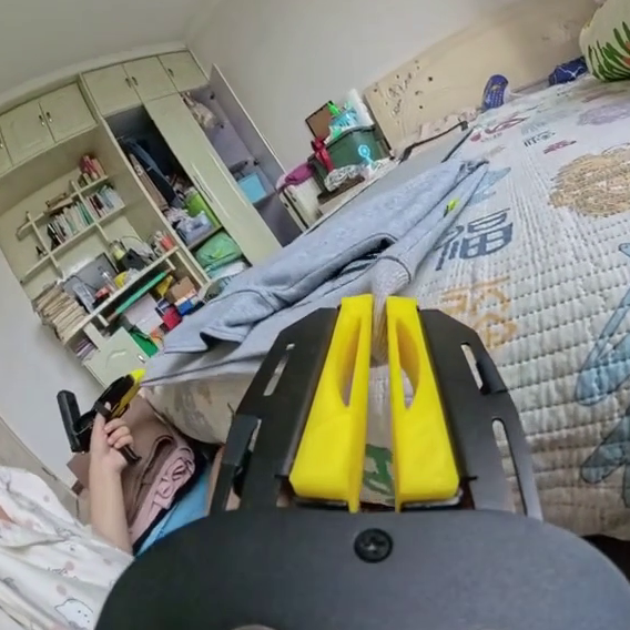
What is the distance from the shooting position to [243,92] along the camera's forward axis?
9.951 feet

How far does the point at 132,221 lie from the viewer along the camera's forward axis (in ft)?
10.144

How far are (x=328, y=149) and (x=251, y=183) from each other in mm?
1286

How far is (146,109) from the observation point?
2.662 m

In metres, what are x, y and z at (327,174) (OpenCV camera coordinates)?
(0.084, -1.285, 2.729)

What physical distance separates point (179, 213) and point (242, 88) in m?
1.586

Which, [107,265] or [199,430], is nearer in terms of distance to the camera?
[199,430]

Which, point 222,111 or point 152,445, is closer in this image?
point 152,445

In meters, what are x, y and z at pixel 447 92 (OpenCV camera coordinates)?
(0.988, -1.795, 1.977)

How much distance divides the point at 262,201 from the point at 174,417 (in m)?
3.269

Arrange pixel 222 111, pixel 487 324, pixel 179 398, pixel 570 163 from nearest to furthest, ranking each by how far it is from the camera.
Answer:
pixel 487 324 → pixel 570 163 → pixel 179 398 → pixel 222 111

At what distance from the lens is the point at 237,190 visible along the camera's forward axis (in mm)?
3345

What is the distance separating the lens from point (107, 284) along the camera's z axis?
2637 mm

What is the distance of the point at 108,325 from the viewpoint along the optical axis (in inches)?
97.79

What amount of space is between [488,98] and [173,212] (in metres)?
3.041

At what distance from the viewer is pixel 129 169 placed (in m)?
2.632

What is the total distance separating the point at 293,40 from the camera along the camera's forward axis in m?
2.404

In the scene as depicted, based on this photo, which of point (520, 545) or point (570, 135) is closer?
point (520, 545)

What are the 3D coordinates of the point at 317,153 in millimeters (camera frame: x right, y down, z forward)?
(-18, -1458, 2648)

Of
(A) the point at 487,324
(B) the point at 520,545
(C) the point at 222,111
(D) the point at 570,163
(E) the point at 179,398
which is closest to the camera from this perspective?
(B) the point at 520,545

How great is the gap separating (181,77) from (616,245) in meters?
4.248

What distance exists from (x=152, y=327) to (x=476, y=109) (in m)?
3.418

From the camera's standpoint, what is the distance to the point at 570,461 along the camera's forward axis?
0.466 feet
